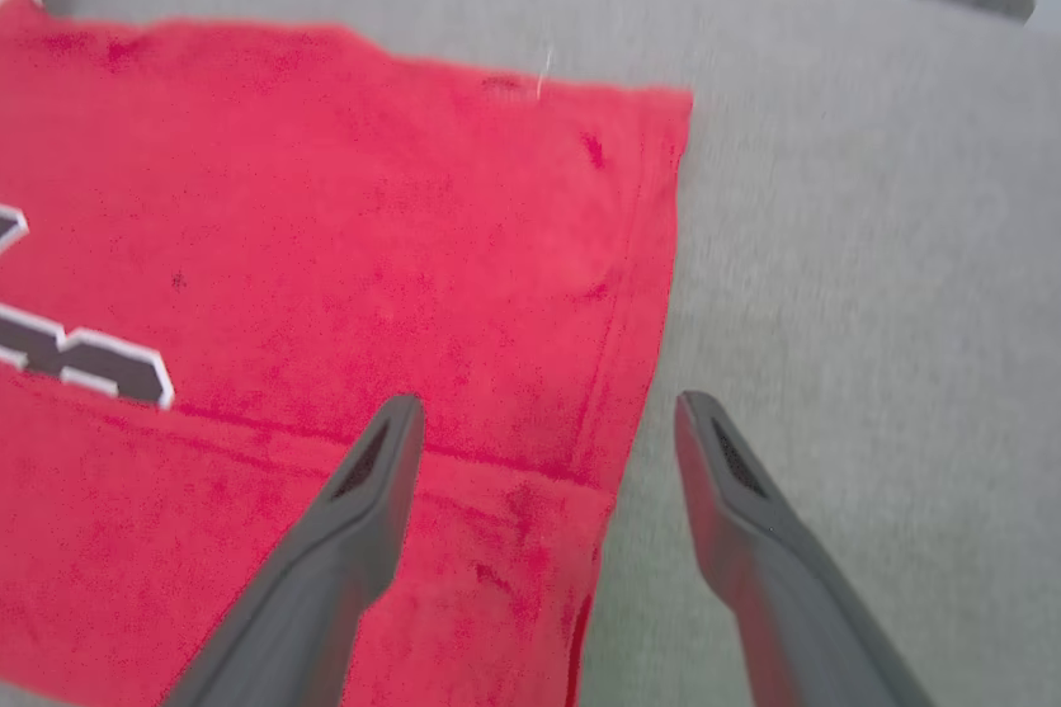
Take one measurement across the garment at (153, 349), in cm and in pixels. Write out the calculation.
True size: about 25.1 cm
Edges: (74, 702), (227, 23)
Size in the image = sqrt((227 - 74)^2 + (702 - 23)^2) = 696 px
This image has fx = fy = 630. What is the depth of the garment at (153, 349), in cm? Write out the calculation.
Distance from the camera = focal length * true size / size in the image = 630 * 25.1 / 696 = 22.7 cm
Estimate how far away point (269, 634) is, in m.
0.067
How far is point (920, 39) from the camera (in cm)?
31.6
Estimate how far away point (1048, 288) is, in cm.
24.9
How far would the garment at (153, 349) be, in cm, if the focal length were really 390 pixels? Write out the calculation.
Distance from the camera = focal length * true size / size in the image = 390 * 25.1 / 696 = 14.1 cm
